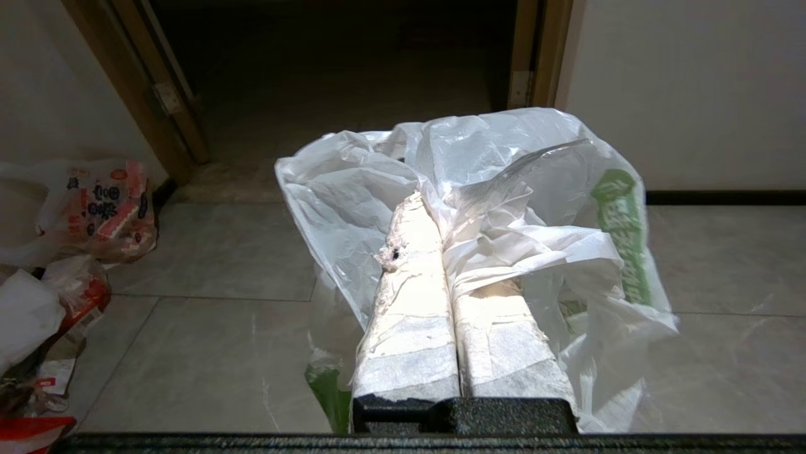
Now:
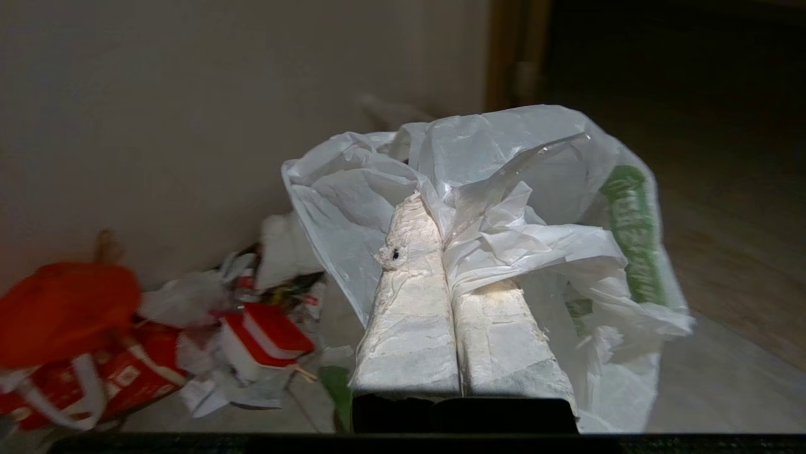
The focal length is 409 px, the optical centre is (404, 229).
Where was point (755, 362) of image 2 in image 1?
[717, 366]
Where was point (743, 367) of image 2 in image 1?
[706, 370]
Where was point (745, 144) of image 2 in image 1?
hidden
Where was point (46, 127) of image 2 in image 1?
out of view
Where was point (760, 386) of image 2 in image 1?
[721, 390]
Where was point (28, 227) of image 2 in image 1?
out of view
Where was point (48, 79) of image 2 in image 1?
out of view
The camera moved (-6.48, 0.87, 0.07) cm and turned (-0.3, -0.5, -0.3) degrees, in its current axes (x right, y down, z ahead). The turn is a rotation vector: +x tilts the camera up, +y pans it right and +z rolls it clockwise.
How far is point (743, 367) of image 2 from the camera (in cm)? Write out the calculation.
In image 1: (706, 370)
Lens distortion: small
Corrected for the turn = (706, 370) rotated by (0.3, 0.5, 0.3) degrees = (710, 370)
Shift in x = 710 - 743 = -33 px
Pixels from centre = 710 - 404 = 306 px
Depth = (focal length · move right - pixels from centre · move ahead) / shift = (409 · (-6.48) - 306 · 0.07) / (-33) = (-2650.32 - 21.42) / (-33) = -2671.74 / (-33) = 81.0 cm
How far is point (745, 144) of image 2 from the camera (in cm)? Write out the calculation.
In image 1: hidden, so can't triangulate
Depth by eye ≈ 126.2 cm
